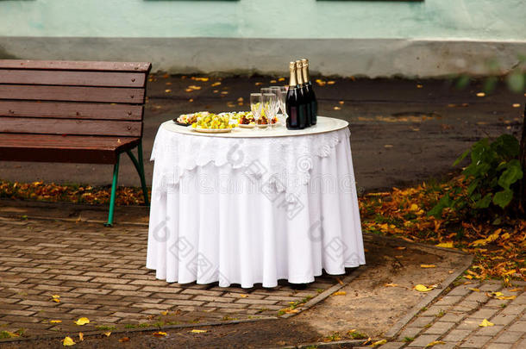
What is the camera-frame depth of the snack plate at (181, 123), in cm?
1225.0
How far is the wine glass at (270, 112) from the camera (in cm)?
1200.8
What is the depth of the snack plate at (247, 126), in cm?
1184.4
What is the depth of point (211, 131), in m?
11.359
